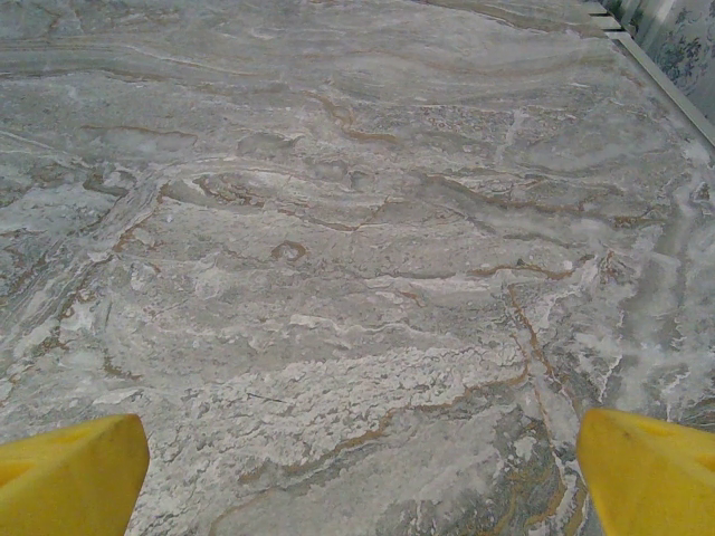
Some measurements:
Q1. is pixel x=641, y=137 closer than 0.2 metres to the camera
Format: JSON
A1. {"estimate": false}

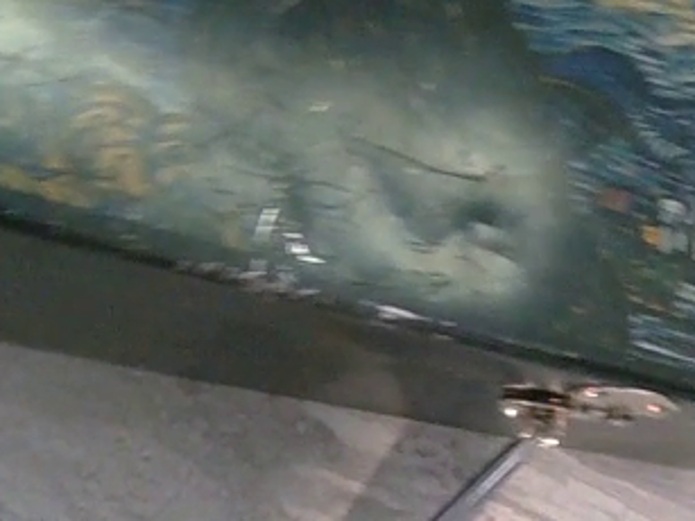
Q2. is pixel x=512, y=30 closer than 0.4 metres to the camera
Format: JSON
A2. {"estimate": true}

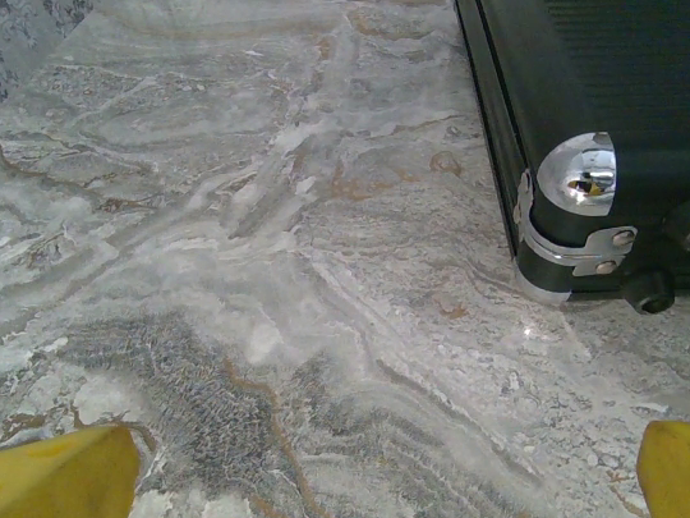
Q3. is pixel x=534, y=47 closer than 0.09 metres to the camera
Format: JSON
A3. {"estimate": false}

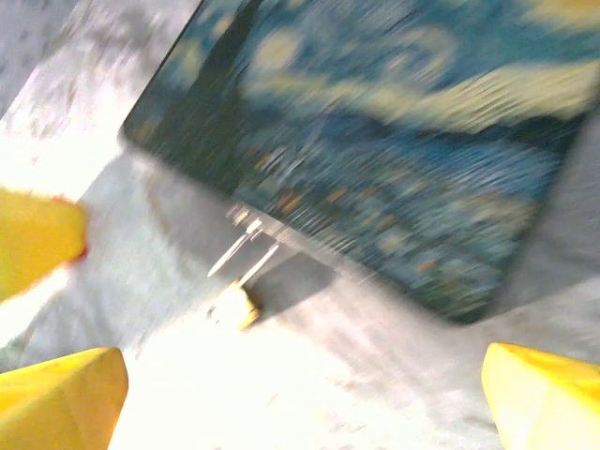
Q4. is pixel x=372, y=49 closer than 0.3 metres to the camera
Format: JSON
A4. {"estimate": true}

